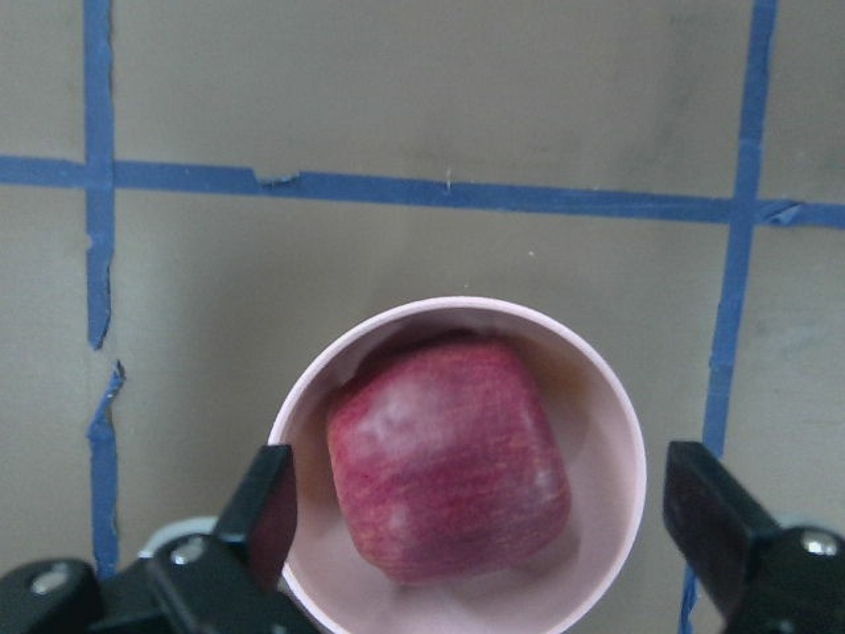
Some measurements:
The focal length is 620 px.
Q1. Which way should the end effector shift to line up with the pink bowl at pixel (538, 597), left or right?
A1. Right.

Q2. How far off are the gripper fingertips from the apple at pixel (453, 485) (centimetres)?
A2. About 2.1 cm.

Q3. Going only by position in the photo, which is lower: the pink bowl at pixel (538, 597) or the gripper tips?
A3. The pink bowl at pixel (538, 597).

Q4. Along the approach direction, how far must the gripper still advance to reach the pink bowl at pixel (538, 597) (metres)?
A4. About 0.039 m.

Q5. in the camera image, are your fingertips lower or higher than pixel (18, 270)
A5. Lower.

